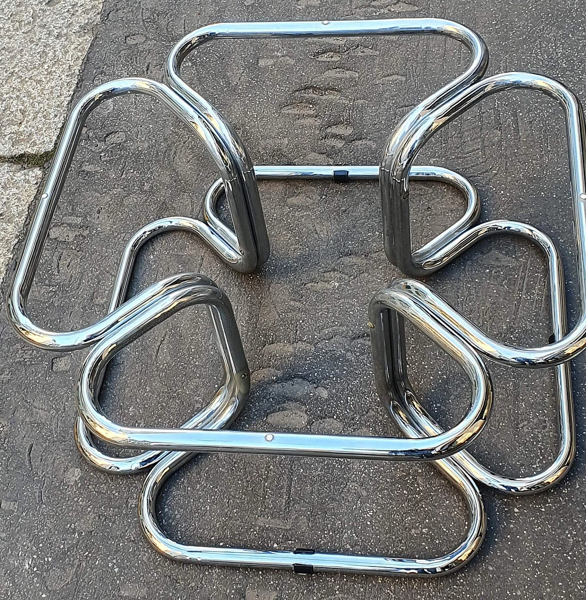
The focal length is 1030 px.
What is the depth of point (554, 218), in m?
1.532
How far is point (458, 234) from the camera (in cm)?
150.4
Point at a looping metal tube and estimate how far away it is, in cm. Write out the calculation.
Position in the image: (381, 304)
Endpoints: (15, 325), (583, 275)
Size in the image = √((583 − 15)² + (325 − 275)²) = 570 px
True size ≈ 72.1 cm
Depth = focal length × true size / size in the image = 1030 × 72.1 / 570 = 130.3 cm
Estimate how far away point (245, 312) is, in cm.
151.2
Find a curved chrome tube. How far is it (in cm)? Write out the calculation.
Position in the image: (275, 439)
Endpoints: (80, 385), (485, 415)
Size in the image = √((485 − 80)² + (415 − 385)²) = 406 px
True size ≈ 42.4 cm
Depth = focal length × true size / size in the image = 1030 × 42.4 / 406 = 107.6 cm
